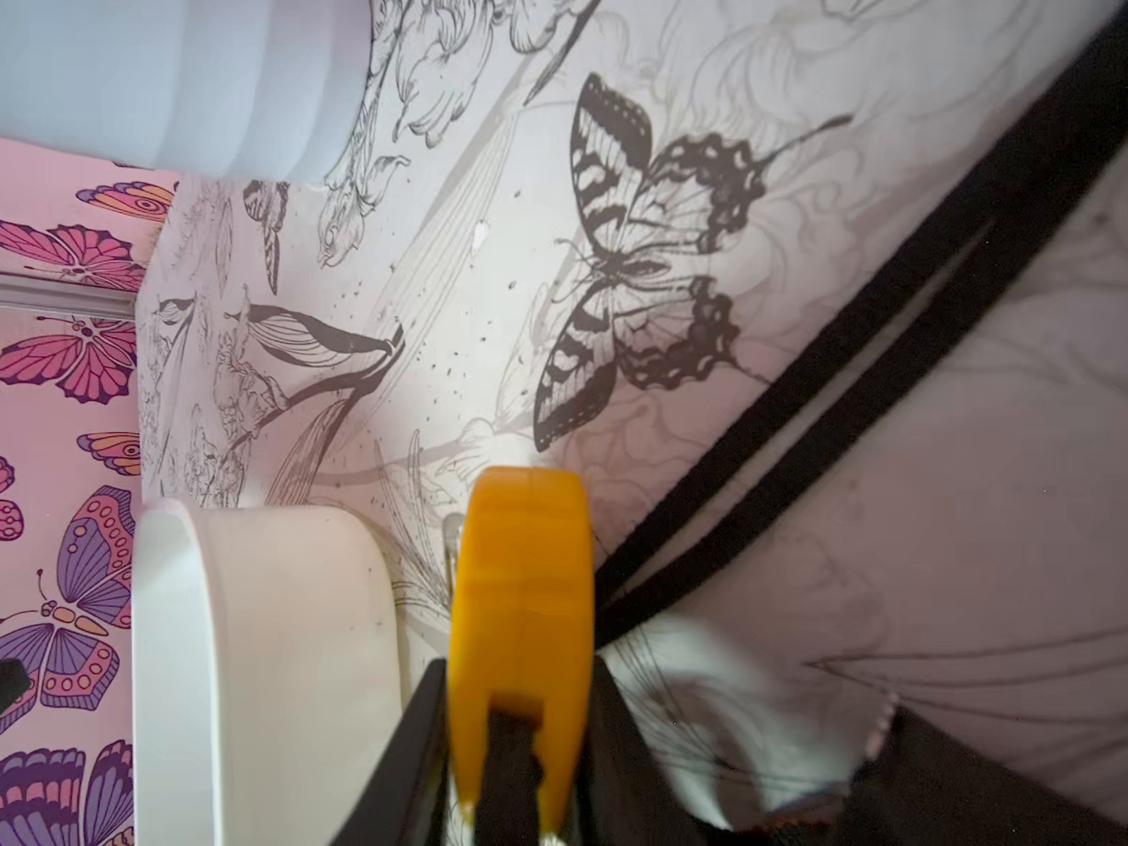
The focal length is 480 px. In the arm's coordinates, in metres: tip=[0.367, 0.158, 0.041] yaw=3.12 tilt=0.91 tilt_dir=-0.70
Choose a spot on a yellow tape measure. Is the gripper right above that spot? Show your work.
Yellow tape measure: pixel (523, 572)
Where the gripper would land: (606, 640)
Error right in the image ~ 0.012 m, after correcting for the viewing angle (in raw pixels, the point is left of the landing spot)
Error up in the image ~ 0.025 m
Image right, in the arm's axes = (cos(yaw), sin(yaw)) = (cos(3.12), sin(3.12)) = (-1.000, 0.022)
Image up, in the arm's axes = (-sin(yaw), cos(yaw)) = (-0.022, -1.000)
Move = error right * image right + error up * image up = 0.012 * (-1.000, 0.022) + 0.025 * (-0.022, -1.000) = (-0.013, -0.025) m
New position = tip + move = (0.367, 0.158) + (-0.013, -0.025) = (0.354, 0.133) m
Length of the move = sqrt((-0.013)**2 + (-0.025)**2) = 0.028 m
Lined up (within 0.02 m)? 0.028 >= 0.02, so no
